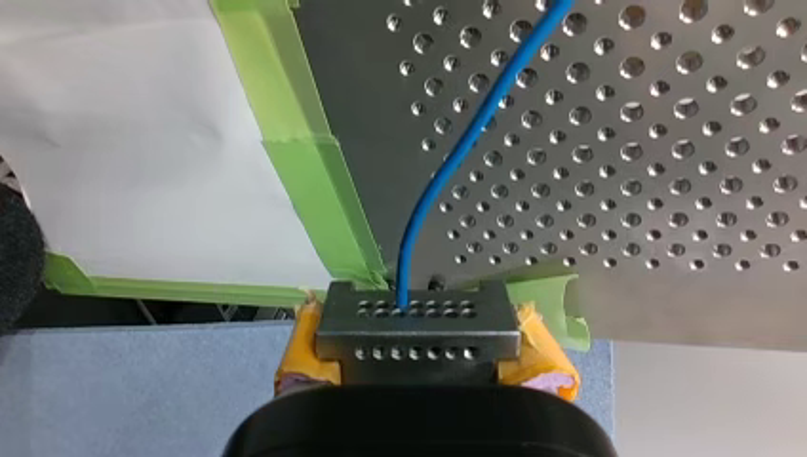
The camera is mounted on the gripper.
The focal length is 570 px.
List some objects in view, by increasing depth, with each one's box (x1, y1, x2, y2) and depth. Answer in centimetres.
green tape: [211, 0, 386, 288]; 26.7 cm
green tape: [506, 274, 590, 350]; 32.9 cm
white paper sheet: [0, 0, 329, 288]; 33.5 cm
black fuzzy object: [0, 185, 44, 335]; 44.2 cm
green tape: [46, 253, 306, 307]; 49.2 cm

